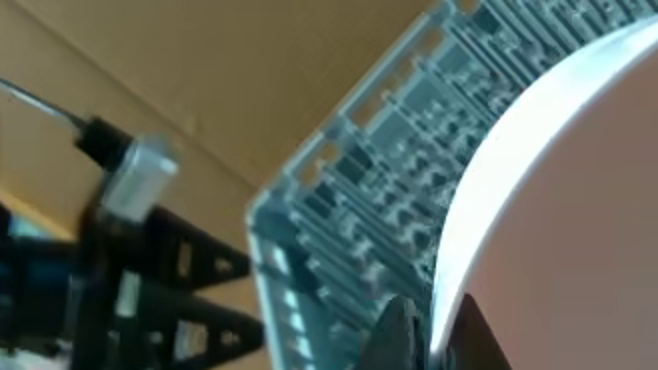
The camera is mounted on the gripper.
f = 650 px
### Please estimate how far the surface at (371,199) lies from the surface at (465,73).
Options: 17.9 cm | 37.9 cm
17.9 cm

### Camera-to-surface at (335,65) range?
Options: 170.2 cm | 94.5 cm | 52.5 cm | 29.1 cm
94.5 cm

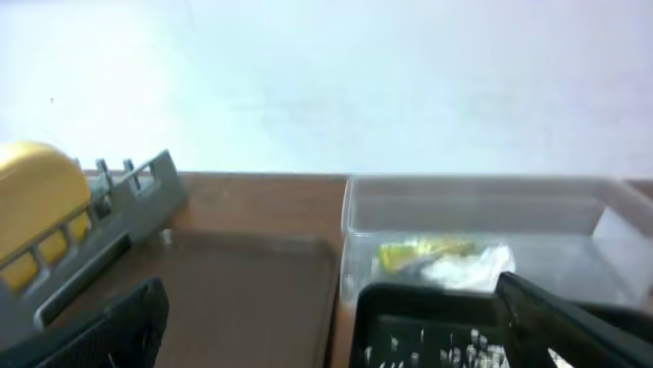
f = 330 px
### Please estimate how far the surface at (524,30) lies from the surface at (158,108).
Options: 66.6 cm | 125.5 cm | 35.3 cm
66.6 cm

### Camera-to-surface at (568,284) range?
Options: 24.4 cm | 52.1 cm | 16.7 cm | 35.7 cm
35.7 cm

